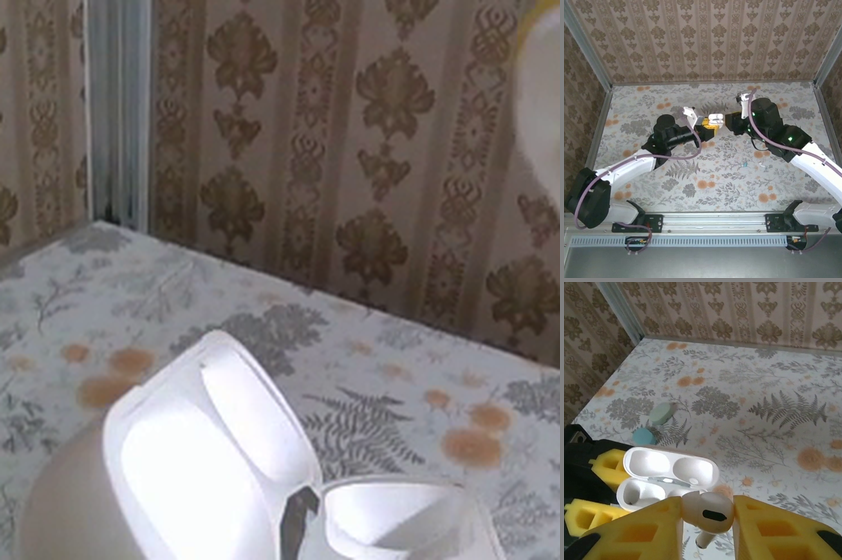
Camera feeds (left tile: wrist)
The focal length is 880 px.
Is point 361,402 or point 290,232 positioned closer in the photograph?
point 361,402

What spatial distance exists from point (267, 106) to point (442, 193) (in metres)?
0.171

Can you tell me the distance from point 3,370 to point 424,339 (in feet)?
0.997

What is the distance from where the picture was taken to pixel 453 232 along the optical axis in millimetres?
721

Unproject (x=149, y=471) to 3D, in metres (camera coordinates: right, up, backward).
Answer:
(-0.009, -0.013, -0.061)

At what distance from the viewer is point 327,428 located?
562mm

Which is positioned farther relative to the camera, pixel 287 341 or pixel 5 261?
pixel 5 261

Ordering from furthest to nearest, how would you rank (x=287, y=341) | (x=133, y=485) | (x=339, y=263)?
(x=339, y=263)
(x=287, y=341)
(x=133, y=485)

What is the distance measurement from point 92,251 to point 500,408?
36.8 cm

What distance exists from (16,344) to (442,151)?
35.3 centimetres

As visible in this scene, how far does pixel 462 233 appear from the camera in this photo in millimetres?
718

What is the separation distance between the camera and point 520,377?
25.06 inches

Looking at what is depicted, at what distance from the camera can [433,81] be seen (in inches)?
26.90

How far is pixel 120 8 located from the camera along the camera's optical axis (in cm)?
77.7

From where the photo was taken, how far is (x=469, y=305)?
2.423ft

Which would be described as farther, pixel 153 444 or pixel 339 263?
pixel 339 263

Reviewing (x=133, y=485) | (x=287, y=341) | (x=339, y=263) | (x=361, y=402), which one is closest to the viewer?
(x=133, y=485)

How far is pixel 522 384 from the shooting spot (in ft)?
2.056

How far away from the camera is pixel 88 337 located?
63.8 centimetres

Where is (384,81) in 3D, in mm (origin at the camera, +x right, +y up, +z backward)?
(84, 158, -704)

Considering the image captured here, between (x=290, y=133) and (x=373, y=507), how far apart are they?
690mm

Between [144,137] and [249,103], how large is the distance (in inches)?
4.64

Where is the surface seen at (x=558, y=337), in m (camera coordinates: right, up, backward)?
(0.233, -0.047, -0.708)
